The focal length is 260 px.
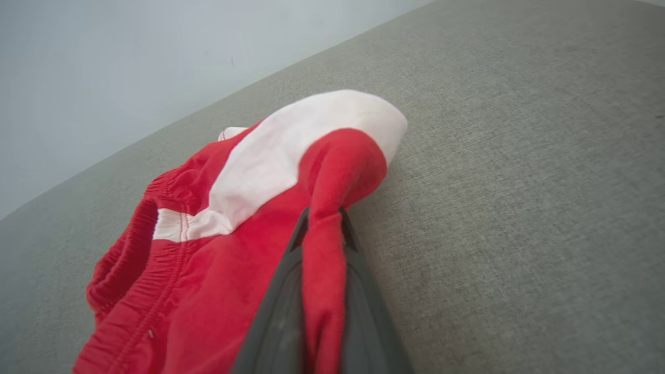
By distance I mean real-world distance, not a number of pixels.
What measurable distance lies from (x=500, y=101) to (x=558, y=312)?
0.420ft

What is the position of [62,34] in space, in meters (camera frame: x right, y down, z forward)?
(-0.454, -0.291, 0.387)

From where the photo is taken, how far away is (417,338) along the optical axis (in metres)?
0.104

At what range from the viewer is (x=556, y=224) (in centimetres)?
11.0

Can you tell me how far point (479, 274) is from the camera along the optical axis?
0.109 metres

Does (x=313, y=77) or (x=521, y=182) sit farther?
(x=313, y=77)

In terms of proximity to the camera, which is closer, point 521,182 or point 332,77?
point 521,182

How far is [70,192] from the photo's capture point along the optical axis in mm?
289

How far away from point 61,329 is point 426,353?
239mm

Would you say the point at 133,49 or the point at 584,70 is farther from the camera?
the point at 133,49

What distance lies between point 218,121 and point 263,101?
5.3 cm

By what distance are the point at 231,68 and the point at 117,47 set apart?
0.630 feet

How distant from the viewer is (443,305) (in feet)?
0.353

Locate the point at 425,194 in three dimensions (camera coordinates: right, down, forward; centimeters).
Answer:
(5.1, -0.7, 13.7)

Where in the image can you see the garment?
(223, 207)

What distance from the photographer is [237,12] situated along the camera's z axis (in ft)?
1.350

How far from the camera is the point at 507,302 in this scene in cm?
10.2

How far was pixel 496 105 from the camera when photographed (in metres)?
0.157
